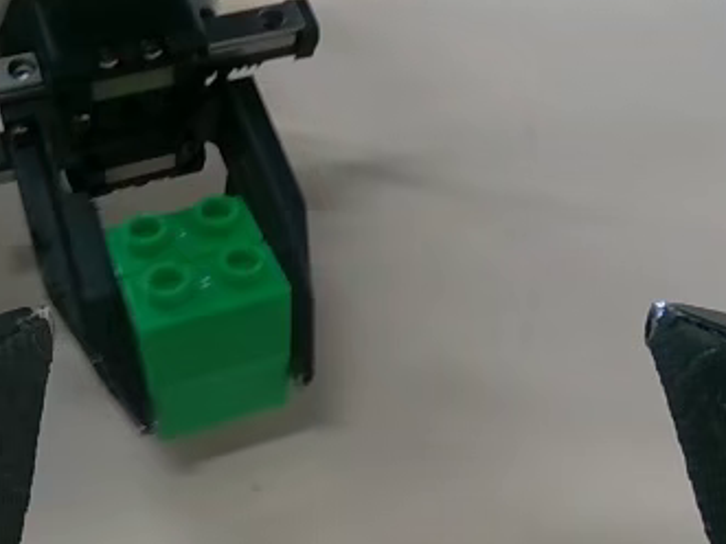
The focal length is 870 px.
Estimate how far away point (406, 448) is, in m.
0.202
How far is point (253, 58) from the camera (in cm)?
20.8
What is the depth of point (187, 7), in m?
0.197
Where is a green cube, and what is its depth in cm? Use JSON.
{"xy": [200, 277], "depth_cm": 17.7}
